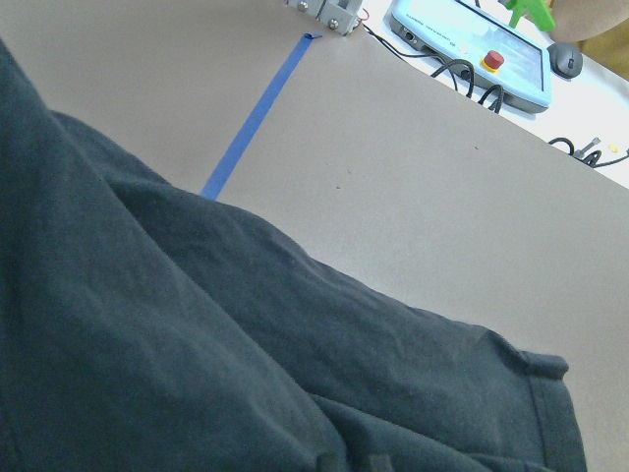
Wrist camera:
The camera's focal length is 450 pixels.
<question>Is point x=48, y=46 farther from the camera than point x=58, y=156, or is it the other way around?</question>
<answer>point x=48, y=46</answer>
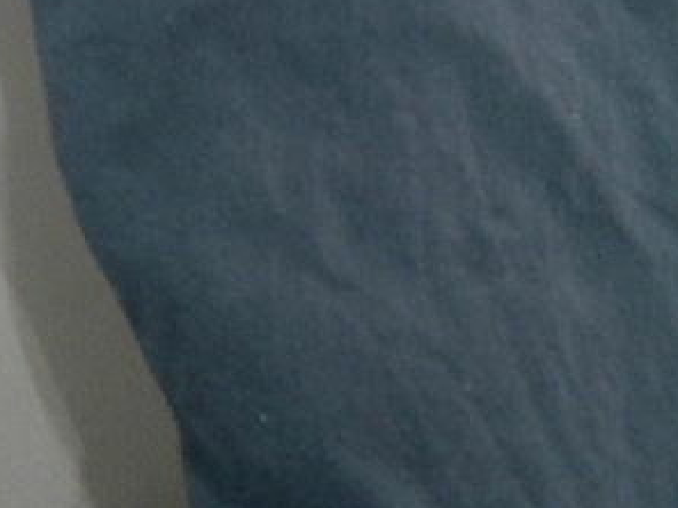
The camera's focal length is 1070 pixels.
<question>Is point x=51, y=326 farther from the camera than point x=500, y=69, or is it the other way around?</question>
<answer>point x=500, y=69</answer>
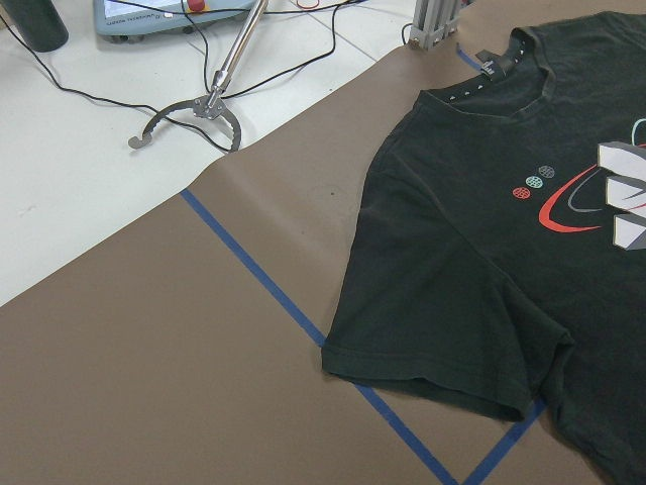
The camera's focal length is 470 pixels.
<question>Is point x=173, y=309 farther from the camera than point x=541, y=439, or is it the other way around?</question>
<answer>point x=173, y=309</answer>
